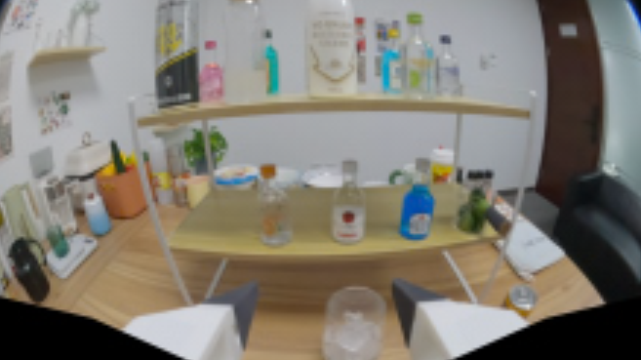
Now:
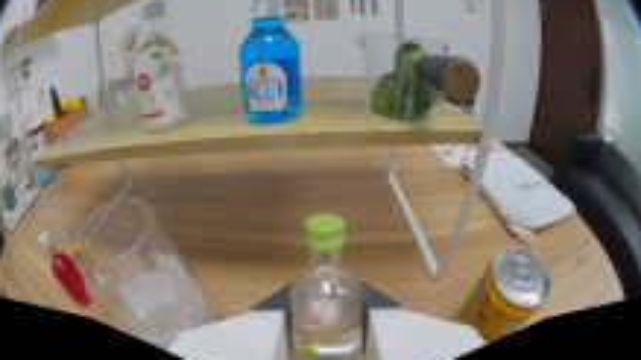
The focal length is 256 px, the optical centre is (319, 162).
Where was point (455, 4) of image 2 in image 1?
[469, 62]
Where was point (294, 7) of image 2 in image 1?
hidden
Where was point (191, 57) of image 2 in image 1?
hidden
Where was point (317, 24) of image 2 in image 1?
hidden
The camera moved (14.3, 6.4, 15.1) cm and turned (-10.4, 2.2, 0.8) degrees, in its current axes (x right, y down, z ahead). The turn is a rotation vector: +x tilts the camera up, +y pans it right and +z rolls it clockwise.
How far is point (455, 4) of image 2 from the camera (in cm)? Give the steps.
In image 1: (469, 62)
Lens distortion: too large to triangulate
Depth by eye: about 158.8 cm
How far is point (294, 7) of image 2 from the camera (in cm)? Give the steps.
In image 1: hidden, so can't triangulate
Depth by eye: about 162.3 cm
